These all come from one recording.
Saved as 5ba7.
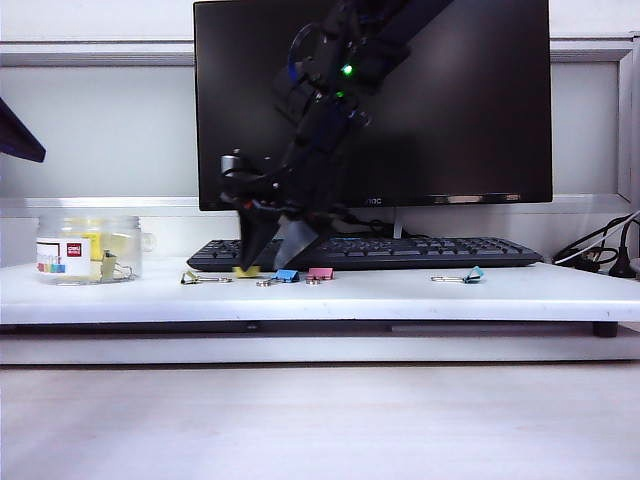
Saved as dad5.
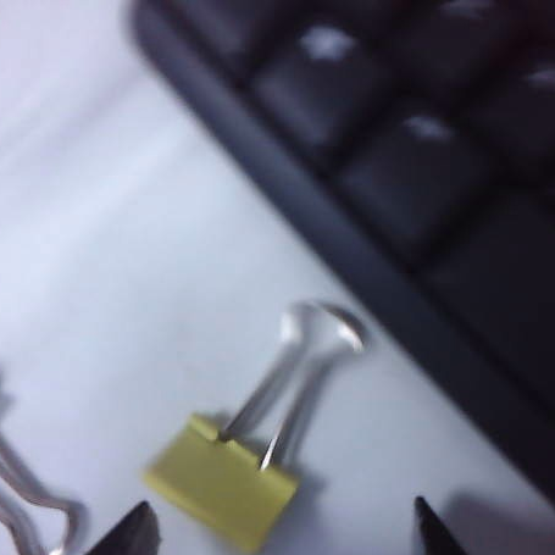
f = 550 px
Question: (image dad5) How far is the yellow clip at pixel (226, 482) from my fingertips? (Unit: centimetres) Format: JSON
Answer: {"estimate_cm": 1.8}

